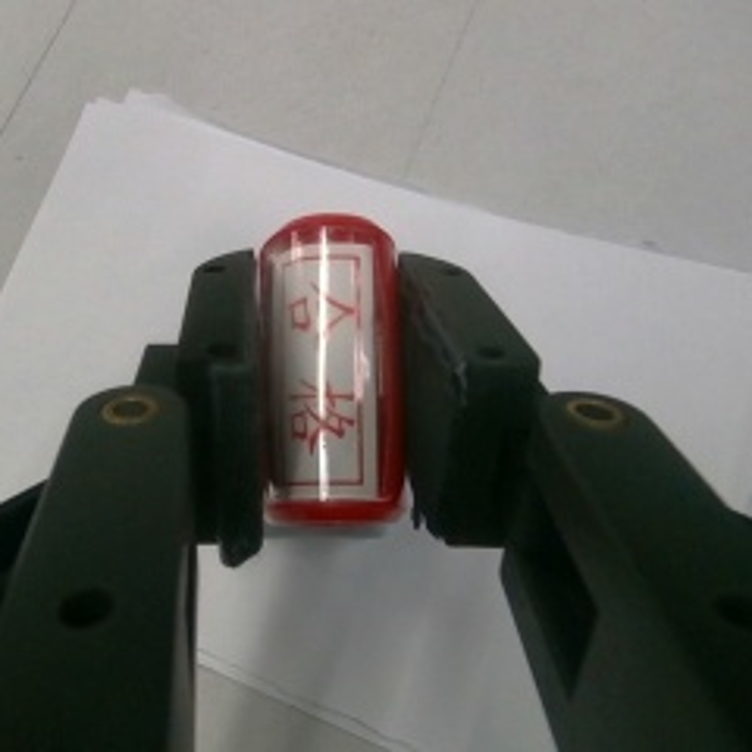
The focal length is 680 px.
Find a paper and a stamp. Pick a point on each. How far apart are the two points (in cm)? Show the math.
Paper: pixel (584, 330), depth ≈ 13.8 cm
Stamp: pixel (330, 377), depth ≈ 10.1 cm
Gap in the image plane ≈ 5.5 cm
Depth gap = 13.8 - 10.1 = 3.7 cm
Straight-line distance = √(gap in the image plane² + depth gap²) = √(5.5² + 3.7²) = 6.6 cm
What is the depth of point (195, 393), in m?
0.085
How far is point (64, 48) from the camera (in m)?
0.163
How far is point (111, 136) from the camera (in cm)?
15.6
